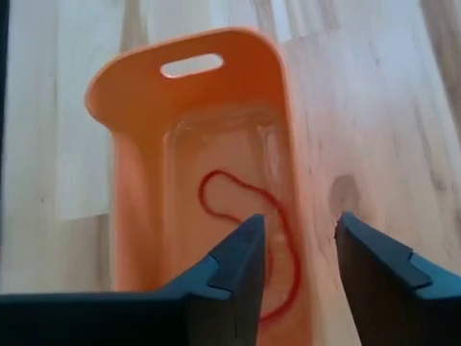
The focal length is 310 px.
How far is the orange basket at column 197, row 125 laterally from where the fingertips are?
Left: 6.0 cm
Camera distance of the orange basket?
19.9 cm
